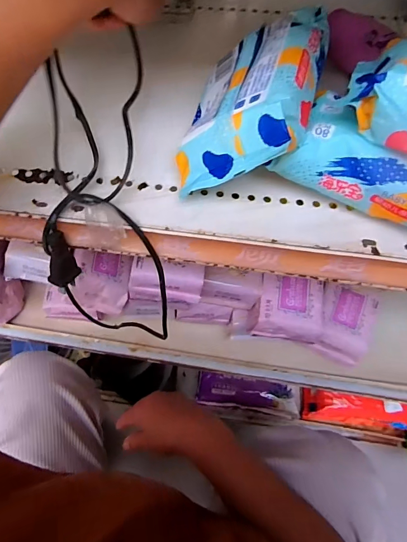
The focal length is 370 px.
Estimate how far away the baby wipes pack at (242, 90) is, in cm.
27.6
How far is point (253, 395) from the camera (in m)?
0.734
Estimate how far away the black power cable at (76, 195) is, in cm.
31.4
